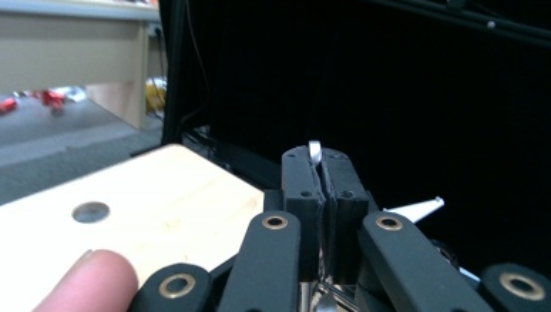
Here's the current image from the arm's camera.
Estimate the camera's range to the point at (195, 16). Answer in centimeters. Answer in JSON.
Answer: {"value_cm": 138.4}
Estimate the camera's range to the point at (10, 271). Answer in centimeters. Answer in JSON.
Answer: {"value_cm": 37.1}
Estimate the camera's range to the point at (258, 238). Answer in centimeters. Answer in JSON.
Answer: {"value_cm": 6.6}
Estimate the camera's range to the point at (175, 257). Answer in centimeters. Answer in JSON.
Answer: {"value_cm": 43.8}
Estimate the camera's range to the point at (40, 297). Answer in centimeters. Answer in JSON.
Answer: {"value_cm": 35.4}
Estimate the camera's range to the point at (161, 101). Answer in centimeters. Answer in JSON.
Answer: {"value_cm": 223.8}
